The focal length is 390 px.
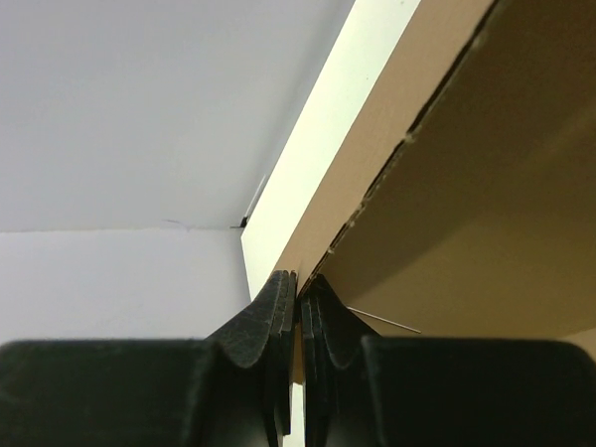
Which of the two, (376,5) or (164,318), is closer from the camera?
(376,5)

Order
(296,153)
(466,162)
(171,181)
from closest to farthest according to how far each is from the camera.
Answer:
(466,162)
(296,153)
(171,181)

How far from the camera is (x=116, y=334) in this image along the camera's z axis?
0.79 metres

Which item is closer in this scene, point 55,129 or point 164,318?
point 55,129

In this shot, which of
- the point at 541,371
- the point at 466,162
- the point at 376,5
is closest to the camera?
the point at 541,371

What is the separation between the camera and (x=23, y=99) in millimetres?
540

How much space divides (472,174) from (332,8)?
48.2cm

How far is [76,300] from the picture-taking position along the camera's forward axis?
0.79 meters

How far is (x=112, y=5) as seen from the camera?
1.503ft

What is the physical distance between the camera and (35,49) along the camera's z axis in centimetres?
48.2

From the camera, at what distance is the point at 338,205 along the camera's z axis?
11.8 centimetres

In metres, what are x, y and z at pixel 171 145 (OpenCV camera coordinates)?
(-0.224, -0.138, 0.690)

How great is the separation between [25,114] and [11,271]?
0.37 meters

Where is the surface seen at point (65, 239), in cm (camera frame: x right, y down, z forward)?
(-50.1, 3.5, 83.8)

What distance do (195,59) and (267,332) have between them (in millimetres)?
547

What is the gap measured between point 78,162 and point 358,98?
0.50 meters

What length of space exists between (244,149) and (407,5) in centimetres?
42.2

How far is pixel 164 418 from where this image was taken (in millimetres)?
28

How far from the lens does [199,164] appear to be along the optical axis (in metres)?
0.76

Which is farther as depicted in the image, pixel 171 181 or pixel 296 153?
pixel 171 181

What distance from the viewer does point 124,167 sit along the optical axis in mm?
711

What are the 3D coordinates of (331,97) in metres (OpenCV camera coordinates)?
(0.047, -0.176, 0.543)

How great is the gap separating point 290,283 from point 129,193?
2.424 ft
